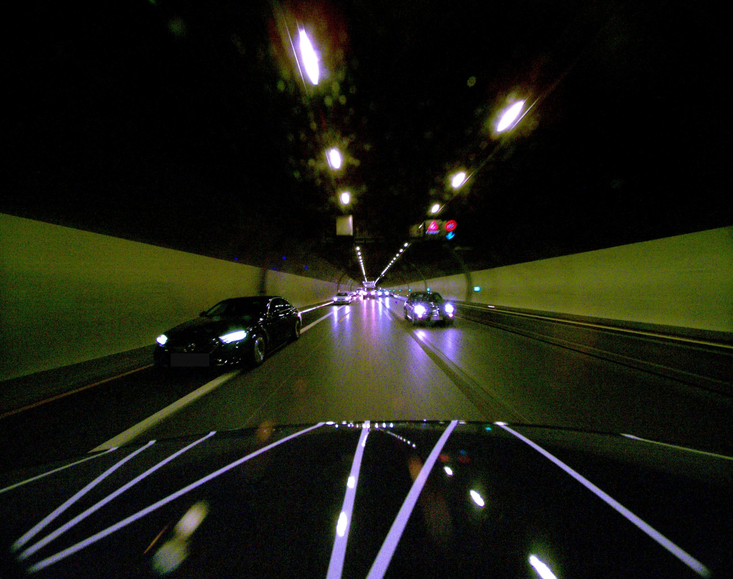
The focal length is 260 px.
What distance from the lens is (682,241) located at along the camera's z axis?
810cm

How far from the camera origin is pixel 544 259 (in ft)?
47.6

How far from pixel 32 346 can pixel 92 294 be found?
1608mm

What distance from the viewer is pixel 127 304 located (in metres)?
7.14

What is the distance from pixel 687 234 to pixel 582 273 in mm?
4409

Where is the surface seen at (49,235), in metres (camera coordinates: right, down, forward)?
(-6.55, -1.17, 5.29)

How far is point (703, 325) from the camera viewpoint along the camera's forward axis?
7687 mm

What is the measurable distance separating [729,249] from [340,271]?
42036 millimetres

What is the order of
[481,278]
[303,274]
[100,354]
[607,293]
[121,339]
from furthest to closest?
1. [303,274]
2. [481,278]
3. [607,293]
4. [121,339]
5. [100,354]

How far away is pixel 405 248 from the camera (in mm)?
36977

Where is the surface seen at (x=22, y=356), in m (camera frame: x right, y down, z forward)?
(-6.50, 1.20, 4.84)

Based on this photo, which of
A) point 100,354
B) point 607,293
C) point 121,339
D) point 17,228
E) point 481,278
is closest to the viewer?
point 17,228

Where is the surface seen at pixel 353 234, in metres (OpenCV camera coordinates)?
(-1.12, -4.57, 20.30)

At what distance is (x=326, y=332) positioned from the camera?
10.4 meters

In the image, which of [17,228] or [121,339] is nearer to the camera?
[17,228]

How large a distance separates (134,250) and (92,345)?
2.69m

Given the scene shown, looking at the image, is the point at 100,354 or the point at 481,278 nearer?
the point at 100,354

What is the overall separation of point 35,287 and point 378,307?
19.3 m

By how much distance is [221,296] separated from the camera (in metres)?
11.6

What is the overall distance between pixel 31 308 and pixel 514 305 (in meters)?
21.0

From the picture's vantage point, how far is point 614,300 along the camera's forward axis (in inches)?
418

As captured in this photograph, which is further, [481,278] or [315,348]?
[481,278]

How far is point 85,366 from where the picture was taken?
226 inches
